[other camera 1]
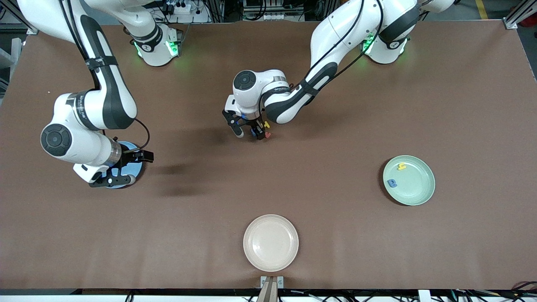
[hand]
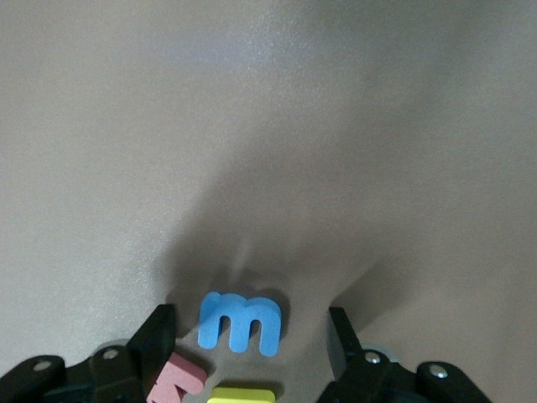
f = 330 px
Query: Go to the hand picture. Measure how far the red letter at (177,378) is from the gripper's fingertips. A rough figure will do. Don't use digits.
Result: four centimetres
